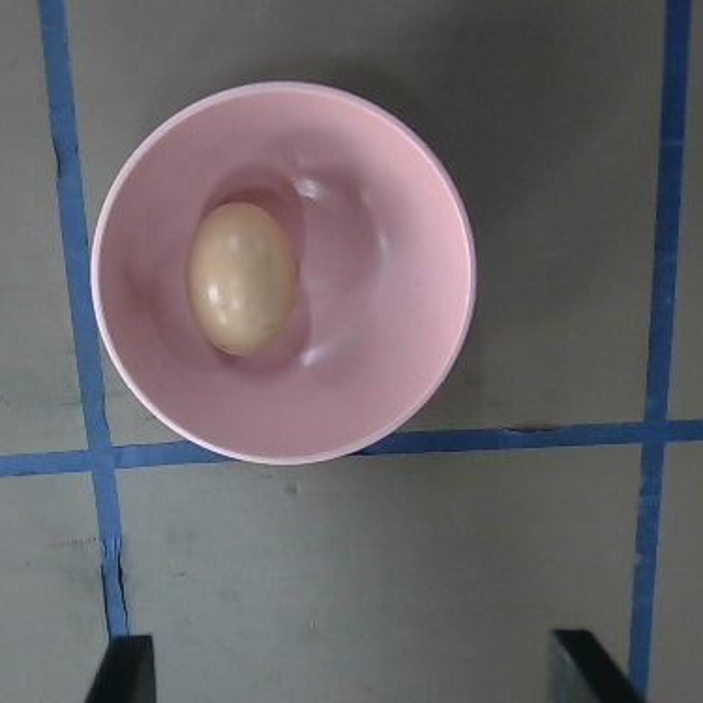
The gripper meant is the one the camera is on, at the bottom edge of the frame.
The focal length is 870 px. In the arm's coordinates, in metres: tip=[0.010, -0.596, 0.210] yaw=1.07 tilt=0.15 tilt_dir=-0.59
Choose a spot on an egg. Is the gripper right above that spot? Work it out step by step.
Egg: pixel (242, 272)
Going straight down, the gripper lands at: (316, 388)
Error right in the picture ≈ -0.029 m
Error up in the picture ≈ 0.046 m
Picture right, in the arm's axes = (cos(yaw), sin(yaw)) = (cos(1.07), sin(1.07)) = (0.480, 0.877)
Picture up, in the arm's axes = (-sin(yaw), cos(yaw)) = (-0.877, 0.480)
Move = error right × picture right + error up × picture up = -0.029 × (0.480, 0.877) + 0.046 × (-0.877, 0.480) = (-0.054, -0.003) m
Target = tip + move = (0.010, -0.596) + (-0.054, -0.003) = (-0.044, -0.599) m
Distance to move = √((-0.054)² + (-0.003)²) = 0.054 m
Lined up (within 0.02 m)? 0.054 ≥ 0.02, so no
